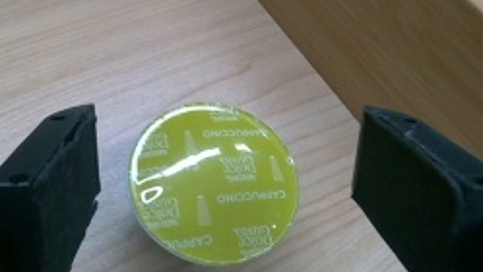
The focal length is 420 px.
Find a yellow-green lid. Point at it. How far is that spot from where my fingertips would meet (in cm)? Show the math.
Where the fingertips would meet: pixel (222, 139), depth ≈ 11.4 cm
Yellow-green lid: pixel (212, 177), depth ≈ 12.6 cm
Ahead = object depth - fingertip depth = 12.6 - 11.4 = 1.2 cm
Right of the fingertips ≈ -0.2 cm
Down from the fingertips ≈ 1.2 cm
Total distance = sqrt(ahead^2 + right^2 + down^2) = sqrt(1.2^2 + (-0.2)^2 + 1.2^2) = 1.7 cm
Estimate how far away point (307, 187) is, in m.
0.172
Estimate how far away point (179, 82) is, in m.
0.191
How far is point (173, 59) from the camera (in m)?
0.198
